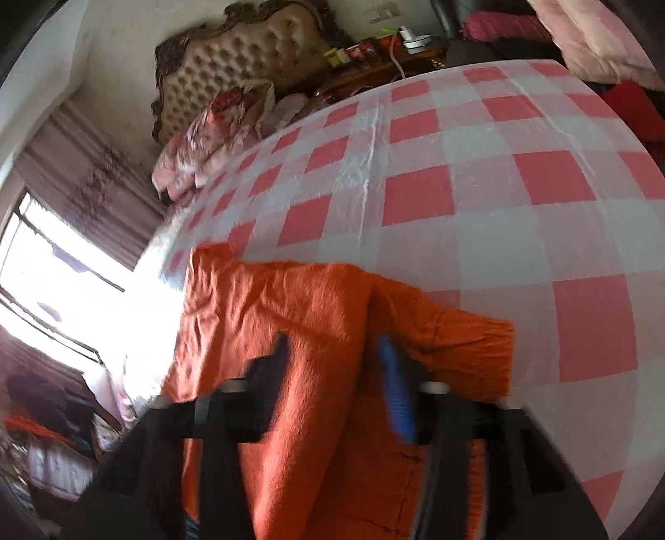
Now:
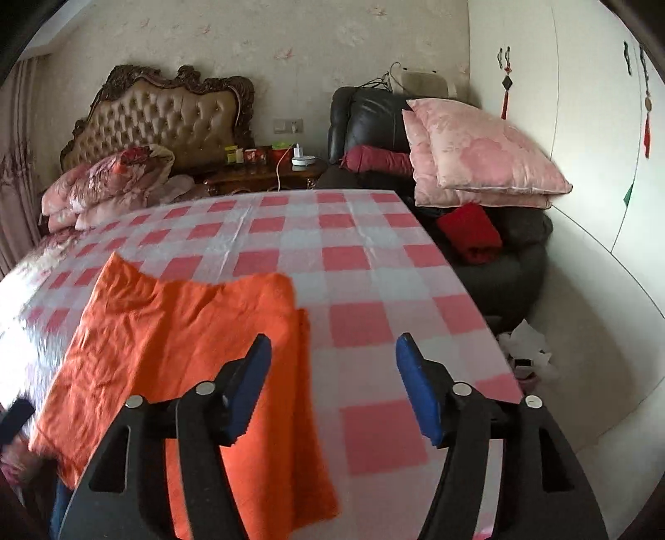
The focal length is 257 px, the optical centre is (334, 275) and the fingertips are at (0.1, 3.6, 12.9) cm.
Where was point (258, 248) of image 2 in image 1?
[413, 167]
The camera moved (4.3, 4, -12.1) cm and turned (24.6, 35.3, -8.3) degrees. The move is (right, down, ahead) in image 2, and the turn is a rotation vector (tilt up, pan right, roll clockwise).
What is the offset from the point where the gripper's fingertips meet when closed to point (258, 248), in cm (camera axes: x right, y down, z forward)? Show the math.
Match in image 1: (413, 167)
Lens distortion: too large to triangulate
Depth by eye ~ 34.6 cm
Right of the camera ~ -10.5 cm
Down from the camera ~ -3.7 cm
Offset = (right, down, depth) - fingertips = (-10.5, -3.7, 34.6) - (0.1, 3.6, 12.9) = (-10.6, -7.3, 21.7) cm
Would closing now pinch that exact spot? no
